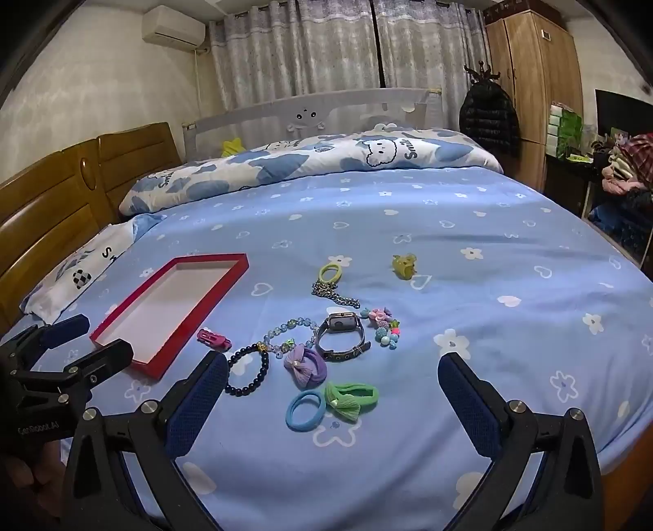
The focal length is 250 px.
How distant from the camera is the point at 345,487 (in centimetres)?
14.4

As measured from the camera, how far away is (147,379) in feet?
0.80

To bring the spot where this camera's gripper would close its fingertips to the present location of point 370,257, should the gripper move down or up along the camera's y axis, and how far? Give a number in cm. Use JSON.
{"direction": "up", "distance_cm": 7.6}

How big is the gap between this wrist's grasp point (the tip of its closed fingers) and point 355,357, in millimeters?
144

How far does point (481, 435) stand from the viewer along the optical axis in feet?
0.20

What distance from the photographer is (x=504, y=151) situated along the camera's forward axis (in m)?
1.58

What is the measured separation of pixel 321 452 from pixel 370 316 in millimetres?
175

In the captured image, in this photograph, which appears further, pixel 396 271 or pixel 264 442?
pixel 396 271

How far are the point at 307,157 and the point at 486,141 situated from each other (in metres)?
1.76

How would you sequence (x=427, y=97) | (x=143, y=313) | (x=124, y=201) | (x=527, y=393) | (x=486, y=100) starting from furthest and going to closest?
(x=486, y=100), (x=427, y=97), (x=124, y=201), (x=143, y=313), (x=527, y=393)

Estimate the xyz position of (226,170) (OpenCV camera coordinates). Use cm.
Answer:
(-48.7, -51.4, 103.0)

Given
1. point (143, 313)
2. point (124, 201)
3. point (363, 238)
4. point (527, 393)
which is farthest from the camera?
point (124, 201)

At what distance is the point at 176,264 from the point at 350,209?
456 millimetres

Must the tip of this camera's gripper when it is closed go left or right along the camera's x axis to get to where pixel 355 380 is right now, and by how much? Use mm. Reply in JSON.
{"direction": "right", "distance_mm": 23}

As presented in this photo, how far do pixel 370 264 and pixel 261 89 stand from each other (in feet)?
7.67

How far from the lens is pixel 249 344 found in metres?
0.29

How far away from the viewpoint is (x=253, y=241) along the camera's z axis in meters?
0.56

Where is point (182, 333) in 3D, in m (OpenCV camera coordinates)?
(-0.200, 0.072, 0.293)

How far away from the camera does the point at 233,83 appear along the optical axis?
1711 millimetres

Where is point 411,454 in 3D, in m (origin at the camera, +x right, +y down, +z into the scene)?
(0.064, 0.139, 0.158)

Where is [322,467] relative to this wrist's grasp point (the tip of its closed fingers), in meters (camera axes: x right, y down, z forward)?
(-0.008, 0.113, 0.031)

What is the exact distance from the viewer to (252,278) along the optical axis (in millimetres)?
429

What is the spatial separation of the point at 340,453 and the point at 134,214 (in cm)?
139.8

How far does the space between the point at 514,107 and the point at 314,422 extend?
8.287 ft

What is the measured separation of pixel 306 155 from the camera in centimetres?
103.2

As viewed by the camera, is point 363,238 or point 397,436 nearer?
point 397,436

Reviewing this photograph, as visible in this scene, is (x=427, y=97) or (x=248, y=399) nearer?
(x=248, y=399)
